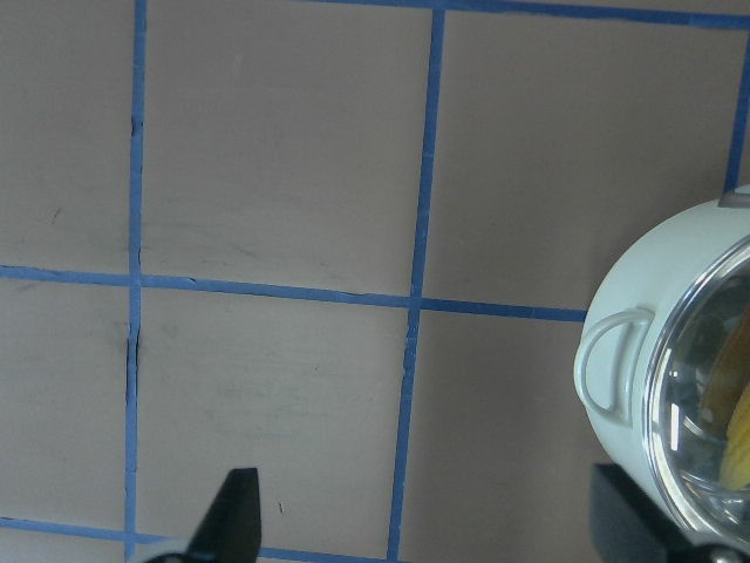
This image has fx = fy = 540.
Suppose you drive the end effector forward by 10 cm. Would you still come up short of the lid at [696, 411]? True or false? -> True
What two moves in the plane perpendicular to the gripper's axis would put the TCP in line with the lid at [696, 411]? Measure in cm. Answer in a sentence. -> The alignment correction needed for the lid at [696, 411] in the tool frame is 22.6 cm right and 6.4 cm down.
